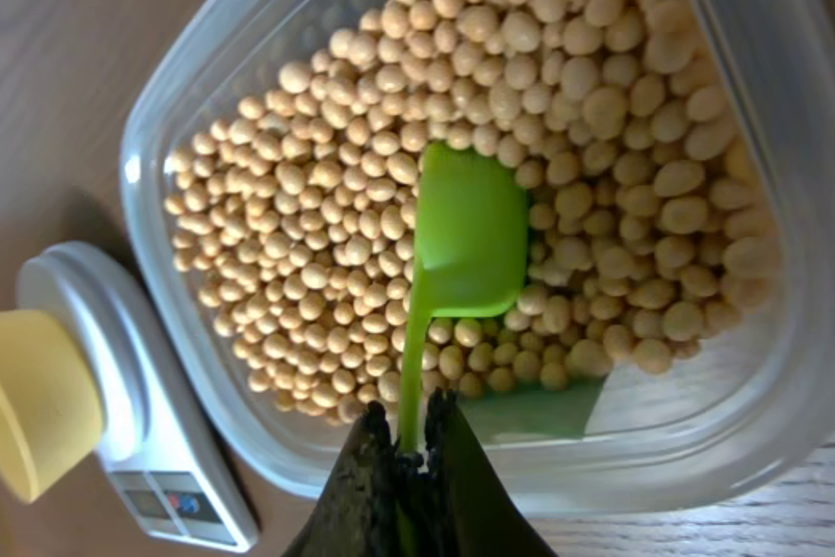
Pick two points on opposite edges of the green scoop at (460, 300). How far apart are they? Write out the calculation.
Actual span ≈ 2.1 cm
Opposite edges: (411, 296), (513, 306)
Span in pixels = sqrt((513 - 411)^2 + (306 - 296)^2) = 102 px
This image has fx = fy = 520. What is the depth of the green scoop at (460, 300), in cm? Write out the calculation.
Depth = focal length * actual span / span in pixels = 520 * 2.1 / 102 = 10.7 cm
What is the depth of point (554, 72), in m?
0.09
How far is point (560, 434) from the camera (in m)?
0.10
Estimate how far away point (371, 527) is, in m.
0.06
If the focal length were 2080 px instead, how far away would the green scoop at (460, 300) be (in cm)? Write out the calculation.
Depth = focal length * actual span / span in pixels = 2080 * 2.1 / 102 = 42.8 cm
